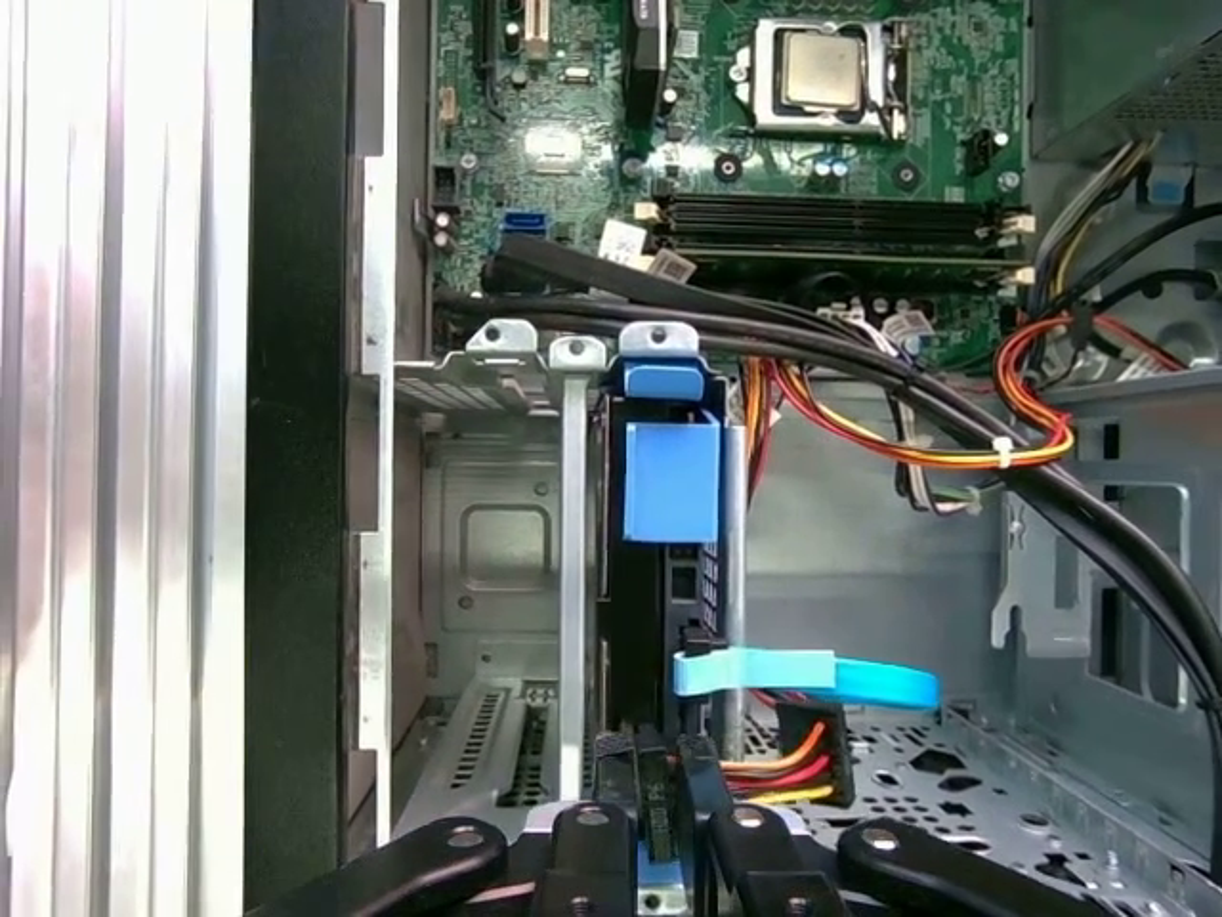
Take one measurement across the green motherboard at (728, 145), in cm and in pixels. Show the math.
Actual size ≈ 24.5 cm
Edges: (434, 145), (1024, 145)
Apparent size = 1024 - 434 = 590 px
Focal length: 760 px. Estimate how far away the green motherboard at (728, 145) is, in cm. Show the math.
Depth = focal length * actual size / apparent size = 760 * 24.5 / 590 = 31.6 cm
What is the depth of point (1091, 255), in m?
0.319
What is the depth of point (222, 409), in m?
0.316
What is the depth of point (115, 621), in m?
0.315
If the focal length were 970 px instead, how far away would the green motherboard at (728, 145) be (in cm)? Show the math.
Depth = focal length * actual size / apparent size = 970 * 24.5 / 590 = 40.3 cm
